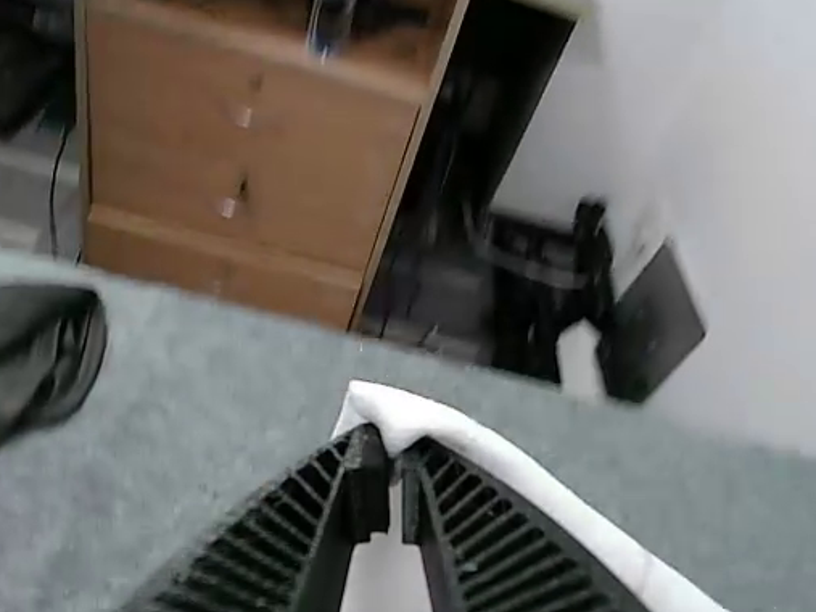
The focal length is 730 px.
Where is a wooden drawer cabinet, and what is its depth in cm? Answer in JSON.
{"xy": [229, 150], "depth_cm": 115.1}
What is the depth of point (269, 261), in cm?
128.9
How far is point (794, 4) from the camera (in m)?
1.080
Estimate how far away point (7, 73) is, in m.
1.742
